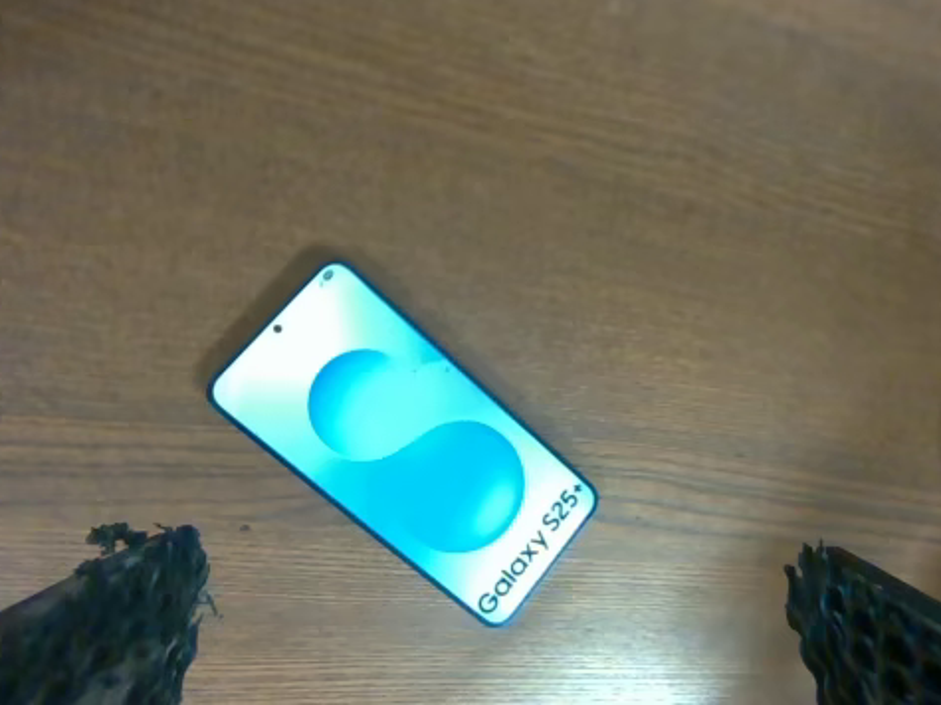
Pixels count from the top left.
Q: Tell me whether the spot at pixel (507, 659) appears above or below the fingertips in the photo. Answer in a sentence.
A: In the photo, the spot at pixel (507, 659) is below the fingertips.
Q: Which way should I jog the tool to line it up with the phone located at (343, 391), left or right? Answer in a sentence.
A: In this image, the phone located at (343, 391) sits on the gripper's left.
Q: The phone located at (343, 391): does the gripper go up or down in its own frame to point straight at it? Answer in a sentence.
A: For pointing at the phone located at (343, 391), the required vertical shift in the gripper frame is down.
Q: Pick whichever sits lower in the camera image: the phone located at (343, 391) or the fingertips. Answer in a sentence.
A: In the camera image, the fingertips appear lower than the phone located at (343, 391).
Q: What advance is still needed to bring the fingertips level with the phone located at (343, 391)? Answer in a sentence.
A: Along where the gripper points, the separation between its tips and the phone located at (343, 391) is 15 centimeters.
